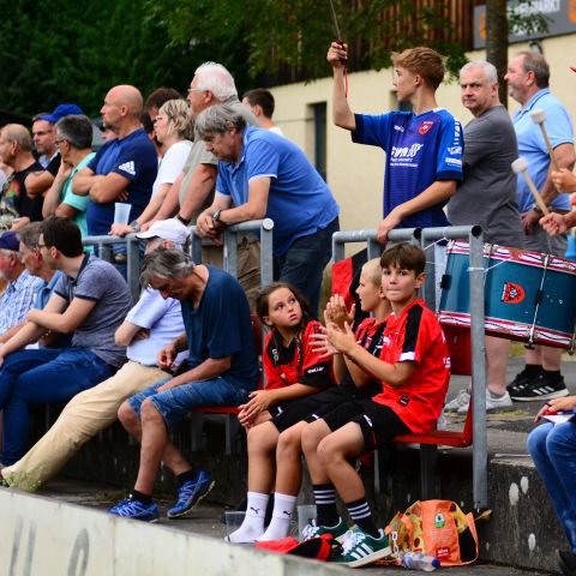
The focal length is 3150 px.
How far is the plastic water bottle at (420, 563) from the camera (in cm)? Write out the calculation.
Edge pixels: (400, 559), (440, 564)
Real span ≈ 16.6 cm
Span in the image = √((440 - 400)² + (564 - 559)²) = 40 px
Distance = focal length · real span / span in the image = 3150 · 16.6 / 40 = 1307.3 cm
